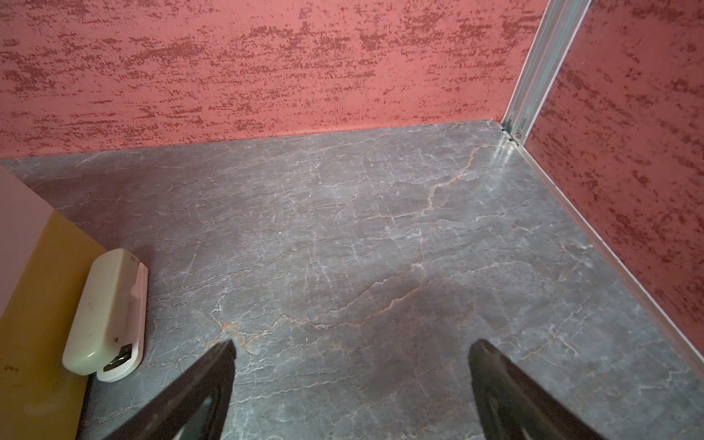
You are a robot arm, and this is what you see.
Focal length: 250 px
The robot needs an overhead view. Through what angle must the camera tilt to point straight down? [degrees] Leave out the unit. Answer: 42
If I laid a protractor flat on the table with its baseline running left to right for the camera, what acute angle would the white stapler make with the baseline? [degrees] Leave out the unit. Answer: 65
